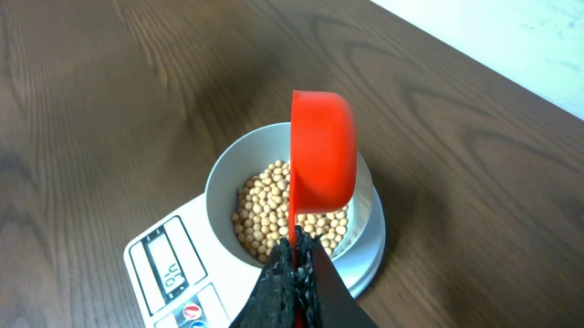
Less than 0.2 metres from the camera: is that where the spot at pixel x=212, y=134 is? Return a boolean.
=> False
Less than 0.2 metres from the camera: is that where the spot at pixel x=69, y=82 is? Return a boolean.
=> False
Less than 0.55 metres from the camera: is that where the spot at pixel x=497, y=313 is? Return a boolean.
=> True
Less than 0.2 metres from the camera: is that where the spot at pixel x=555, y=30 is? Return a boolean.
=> False
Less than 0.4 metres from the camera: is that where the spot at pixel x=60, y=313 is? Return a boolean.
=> True
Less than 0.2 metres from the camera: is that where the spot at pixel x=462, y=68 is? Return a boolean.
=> False
